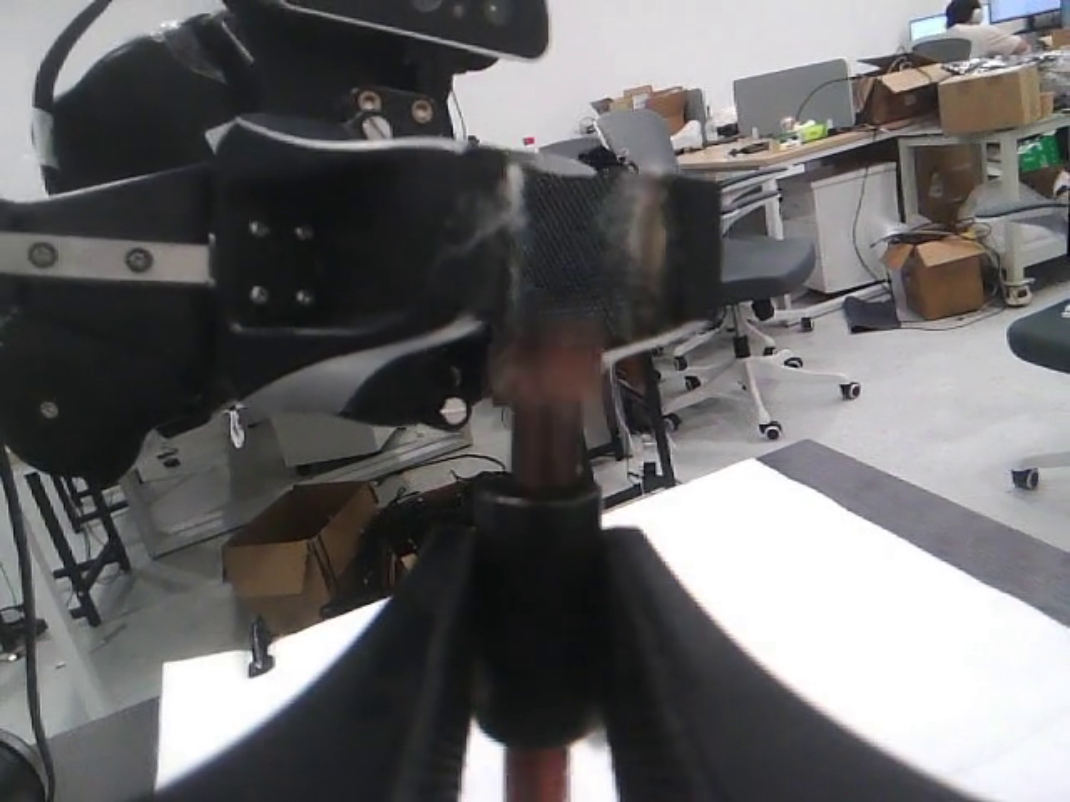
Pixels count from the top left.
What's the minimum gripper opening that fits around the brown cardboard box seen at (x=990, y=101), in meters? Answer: roughly 0.209 m
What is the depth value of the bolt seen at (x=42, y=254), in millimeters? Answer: roughly 150 mm
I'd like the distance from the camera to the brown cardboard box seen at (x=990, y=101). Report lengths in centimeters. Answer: roughly 308.1 cm
